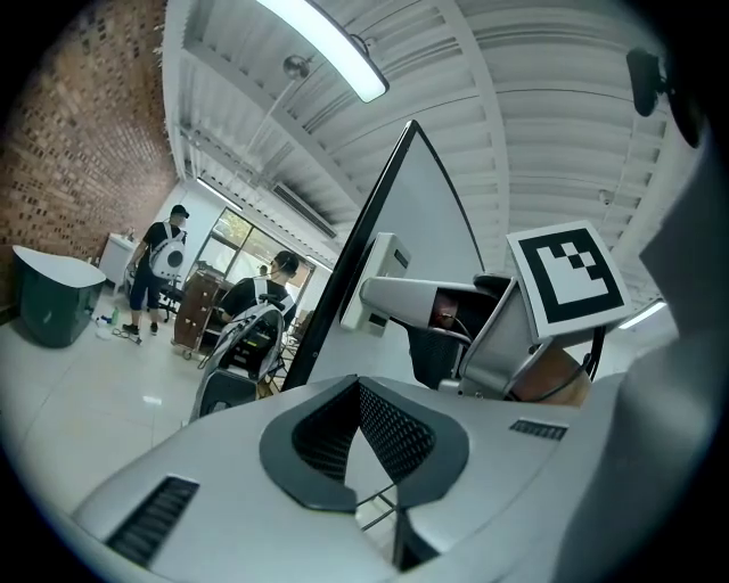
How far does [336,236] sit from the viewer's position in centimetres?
333.5

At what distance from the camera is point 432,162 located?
0.32 metres

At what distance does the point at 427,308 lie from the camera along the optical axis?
0.392 ft

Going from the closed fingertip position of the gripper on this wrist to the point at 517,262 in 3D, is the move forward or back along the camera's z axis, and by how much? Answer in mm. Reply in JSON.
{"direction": "back", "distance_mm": 32}

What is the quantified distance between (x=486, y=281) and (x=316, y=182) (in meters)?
2.89

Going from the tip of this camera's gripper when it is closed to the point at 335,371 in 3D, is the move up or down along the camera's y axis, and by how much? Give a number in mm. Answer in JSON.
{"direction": "down", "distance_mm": 54}

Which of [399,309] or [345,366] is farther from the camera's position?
[345,366]

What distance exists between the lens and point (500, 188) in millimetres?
1189

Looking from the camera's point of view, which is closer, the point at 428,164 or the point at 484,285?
the point at 484,285

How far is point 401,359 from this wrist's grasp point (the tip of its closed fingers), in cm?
21.2

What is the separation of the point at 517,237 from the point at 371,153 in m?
2.06

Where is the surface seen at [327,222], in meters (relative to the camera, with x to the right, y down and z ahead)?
(-0.636, -1.196, 3.148)

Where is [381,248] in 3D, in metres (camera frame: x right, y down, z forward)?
(0.021, -0.039, 0.180)

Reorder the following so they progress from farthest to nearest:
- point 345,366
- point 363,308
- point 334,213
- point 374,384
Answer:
1. point 334,213
2. point 345,366
3. point 363,308
4. point 374,384

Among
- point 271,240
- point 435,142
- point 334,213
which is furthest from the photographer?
point 271,240

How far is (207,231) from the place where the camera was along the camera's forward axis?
10.969 ft

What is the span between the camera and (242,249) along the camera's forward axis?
407.3 centimetres

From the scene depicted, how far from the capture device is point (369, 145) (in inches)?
59.13

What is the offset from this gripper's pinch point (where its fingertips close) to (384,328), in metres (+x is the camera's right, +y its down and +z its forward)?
(0.020, -0.002, 0.089)

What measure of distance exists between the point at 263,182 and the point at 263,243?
2.38 metres

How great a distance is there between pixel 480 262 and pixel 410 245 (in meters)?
0.56

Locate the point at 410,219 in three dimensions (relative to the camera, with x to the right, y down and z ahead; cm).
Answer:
(8.2, -11.0, 27.0)

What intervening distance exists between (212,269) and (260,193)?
8.744 ft

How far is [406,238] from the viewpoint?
266mm

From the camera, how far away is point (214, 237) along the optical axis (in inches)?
138.31

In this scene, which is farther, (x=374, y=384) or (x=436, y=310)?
(x=436, y=310)

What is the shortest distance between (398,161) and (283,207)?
120.09 inches
